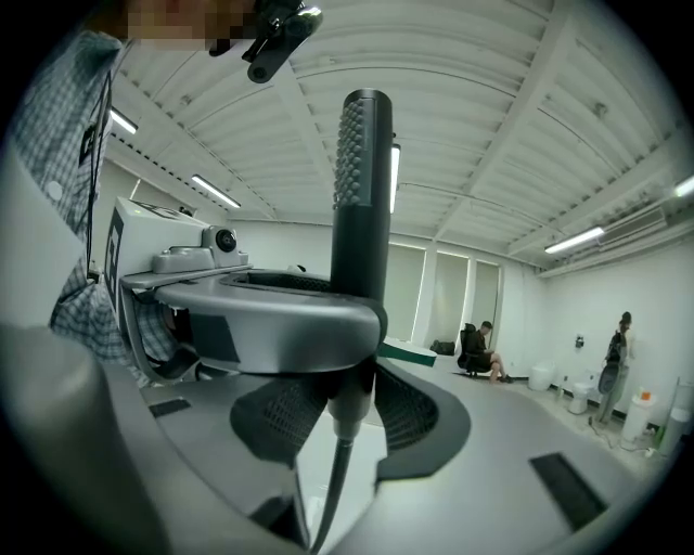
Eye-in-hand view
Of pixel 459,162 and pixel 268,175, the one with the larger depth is pixel 268,175.
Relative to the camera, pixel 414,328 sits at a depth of 3.17 m.
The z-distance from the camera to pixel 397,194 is 2.39 m.
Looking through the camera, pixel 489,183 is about 1.56 m away.
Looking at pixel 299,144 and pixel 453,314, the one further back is pixel 453,314.
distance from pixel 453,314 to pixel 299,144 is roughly 4.00 m
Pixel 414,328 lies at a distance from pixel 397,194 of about 2.59 m.
